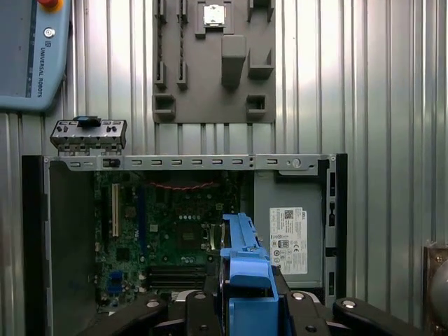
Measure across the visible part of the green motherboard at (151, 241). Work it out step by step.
Physical size ~ 19.8 cm
Endpoints: (96, 241), (213, 241)
Size in pixels = 213 - 96 = 117 px
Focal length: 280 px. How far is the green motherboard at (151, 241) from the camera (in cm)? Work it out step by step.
Distance from the camera = focal length * physical size / size in pixels = 280 * 19.8 / 117 = 47.4 cm
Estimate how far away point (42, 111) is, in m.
0.450
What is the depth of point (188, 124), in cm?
47.1
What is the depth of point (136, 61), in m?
0.470
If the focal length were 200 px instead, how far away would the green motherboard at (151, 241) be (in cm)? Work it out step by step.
Distance from the camera = focal length * physical size / size in pixels = 200 * 19.8 / 117 = 33.8 cm
